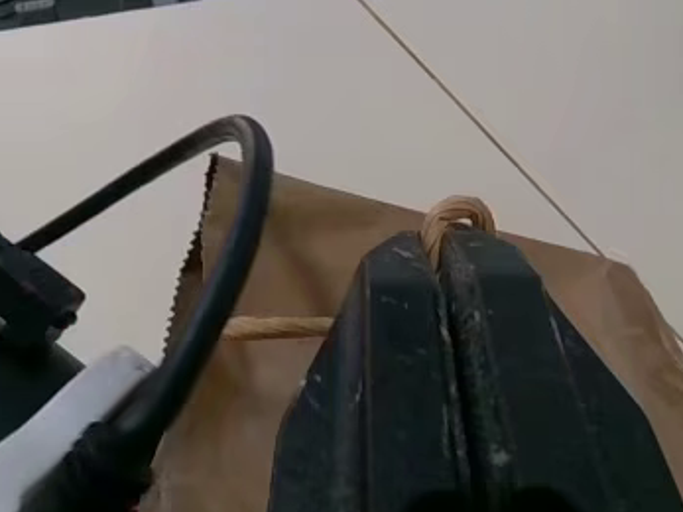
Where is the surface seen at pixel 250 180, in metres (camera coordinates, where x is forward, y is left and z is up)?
(0.124, 0.014, 0.012)

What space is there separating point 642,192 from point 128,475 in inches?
14.48

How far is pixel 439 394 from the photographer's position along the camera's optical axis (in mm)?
66

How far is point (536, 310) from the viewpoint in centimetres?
7.3

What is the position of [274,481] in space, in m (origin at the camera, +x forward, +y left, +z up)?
(0.066, 0.005, -0.018)

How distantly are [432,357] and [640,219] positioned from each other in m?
0.360

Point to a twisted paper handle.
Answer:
(455, 221)

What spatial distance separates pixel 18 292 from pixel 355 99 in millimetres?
373

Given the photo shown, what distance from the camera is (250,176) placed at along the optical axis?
0.412ft

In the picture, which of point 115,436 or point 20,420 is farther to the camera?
point 20,420

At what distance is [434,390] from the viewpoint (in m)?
0.067

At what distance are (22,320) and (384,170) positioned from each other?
11.72 inches

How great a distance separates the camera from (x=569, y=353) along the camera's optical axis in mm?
70

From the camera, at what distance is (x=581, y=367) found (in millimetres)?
69

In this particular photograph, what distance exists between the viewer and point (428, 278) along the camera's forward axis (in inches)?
3.15

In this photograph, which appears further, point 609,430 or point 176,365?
point 176,365

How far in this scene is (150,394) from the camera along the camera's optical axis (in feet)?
0.361
